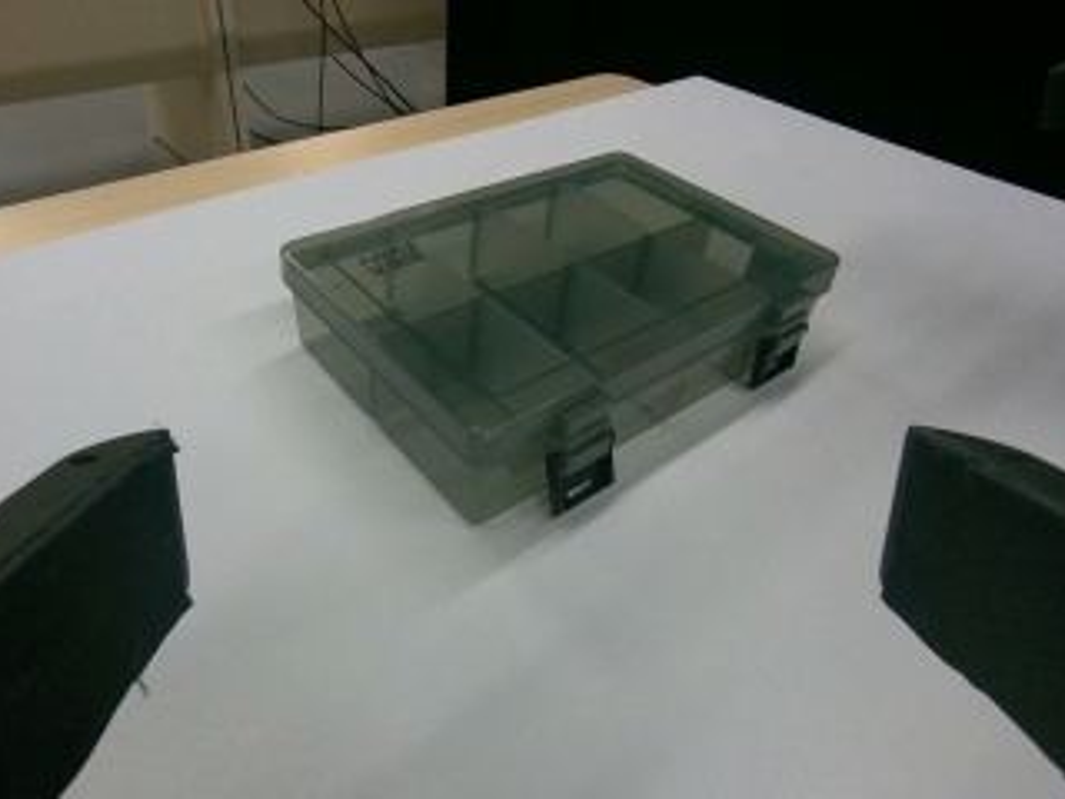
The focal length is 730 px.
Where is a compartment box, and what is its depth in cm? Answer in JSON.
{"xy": [444, 324], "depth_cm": 25.7}
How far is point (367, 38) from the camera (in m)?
1.777
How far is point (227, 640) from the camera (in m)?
0.207
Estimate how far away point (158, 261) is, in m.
0.359
